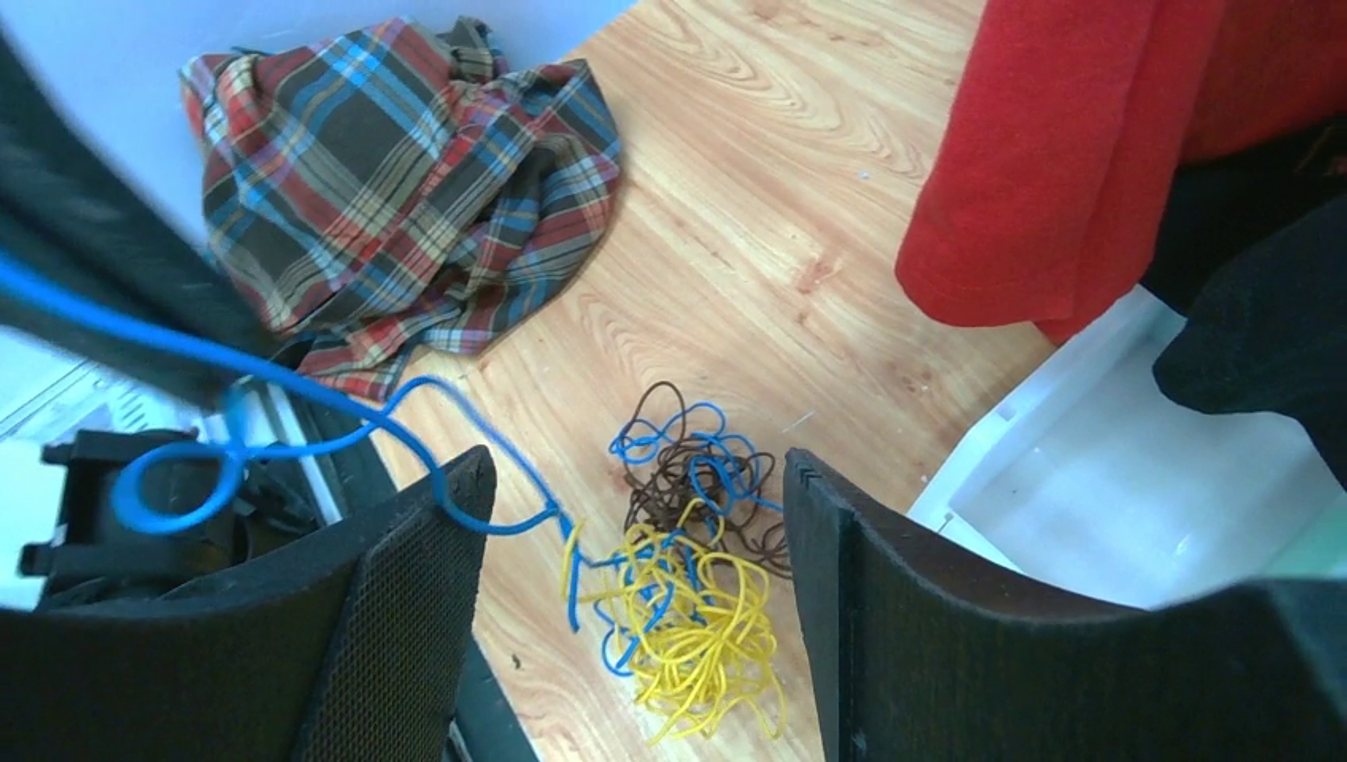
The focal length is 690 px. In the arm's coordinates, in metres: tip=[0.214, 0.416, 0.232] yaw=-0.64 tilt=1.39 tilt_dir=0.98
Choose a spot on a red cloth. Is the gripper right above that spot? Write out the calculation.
Red cloth: at (1120, 88)
Going straight down, the gripper lands at: (766, 630)
Gap right in the picture ≈ 0.120 m
Gap up in the picture ≈ 0.087 m
Picture right, in the arm's axes = (cos(yaw), sin(yaw)) = (cos(-0.64), sin(-0.64)) = (0.802, -0.597)
Picture up, in the arm's axes = (-sin(yaw), cos(yaw)) = (0.597, 0.802)
Move = gap right × picture right + gap up × picture up = 0.120 × (0.802, -0.597) + 0.087 × (0.597, 0.802) = (0.148, -0.002) m
Target = tip + move = (0.214, 0.416) + (0.148, -0.002) = (0.362, 0.414) m
Distance to move = √(0.148² + (-0.002)²) = 0.148 m
Lined up (within 0.02 m)? 0.148 ≥ 0.02, so no
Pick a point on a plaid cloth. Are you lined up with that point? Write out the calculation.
Plaid cloth: at (413, 167)
Going straight down, the gripper lands at: (766, 630)
Gap right in the picture ≈ -0.184 m
Gap up in the picture ≈ 0.257 m
Picture right, in the arm's axes = (cos(yaw), sin(yaw)) = (cos(-0.64), sin(-0.64)) = (0.802, -0.597)
Picture up, in the arm's axes = (-sin(yaw), cos(yaw)) = (0.597, 0.802)
Move = gap right × picture right + gap up × picture up = -0.184 × (0.802, -0.597) + 0.257 × (0.597, 0.802) = (0.006, 0.316) m
Target = tip + move = (0.214, 0.416) + (0.006, 0.316) = (0.220, 0.732) m
Distance to move = √(0.006² + 0.316²) = 0.316 m
Lined up (within 0.02 m)? 0.316 ≥ 0.02, so no
